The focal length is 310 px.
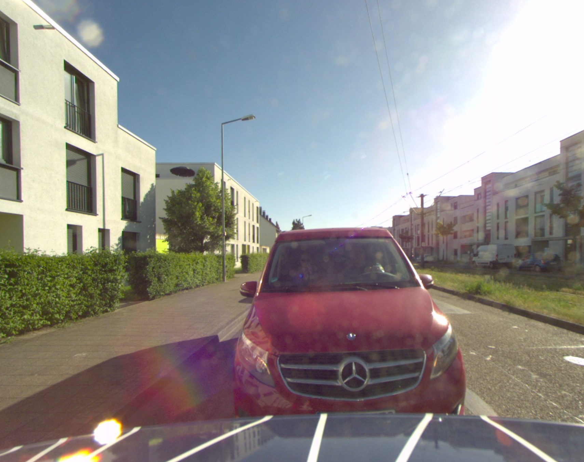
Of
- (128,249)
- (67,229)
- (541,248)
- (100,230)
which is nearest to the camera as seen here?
(67,229)

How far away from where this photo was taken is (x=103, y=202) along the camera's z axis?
44.9 feet

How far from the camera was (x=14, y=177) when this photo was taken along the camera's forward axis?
10164mm

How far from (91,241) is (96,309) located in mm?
6372

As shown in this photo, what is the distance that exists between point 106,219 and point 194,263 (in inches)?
158

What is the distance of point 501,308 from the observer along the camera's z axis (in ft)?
24.3

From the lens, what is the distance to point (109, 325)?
7.27m

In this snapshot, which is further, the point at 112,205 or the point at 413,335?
the point at 112,205

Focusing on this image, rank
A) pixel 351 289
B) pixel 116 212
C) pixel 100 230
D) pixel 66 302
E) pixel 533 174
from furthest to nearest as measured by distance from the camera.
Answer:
pixel 533 174
pixel 116 212
pixel 100 230
pixel 66 302
pixel 351 289

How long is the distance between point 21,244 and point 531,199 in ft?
146

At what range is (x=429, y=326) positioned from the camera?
7.90 ft

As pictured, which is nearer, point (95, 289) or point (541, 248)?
point (95, 289)

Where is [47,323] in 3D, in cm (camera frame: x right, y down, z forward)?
(-463, 181, 641)

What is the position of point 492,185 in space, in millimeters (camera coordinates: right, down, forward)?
(29431, -6531, 42950)

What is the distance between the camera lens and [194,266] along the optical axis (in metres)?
13.5

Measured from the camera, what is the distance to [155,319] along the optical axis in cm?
778

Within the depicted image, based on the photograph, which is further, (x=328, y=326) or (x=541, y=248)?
(x=541, y=248)

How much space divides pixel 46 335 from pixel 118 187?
31.0 ft

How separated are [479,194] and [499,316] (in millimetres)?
50772

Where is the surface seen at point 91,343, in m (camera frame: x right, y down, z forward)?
(-3.54, 2.04, 5.87)

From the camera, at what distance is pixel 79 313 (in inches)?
284

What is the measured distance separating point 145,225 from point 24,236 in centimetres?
641

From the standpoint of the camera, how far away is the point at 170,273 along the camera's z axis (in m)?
11.2
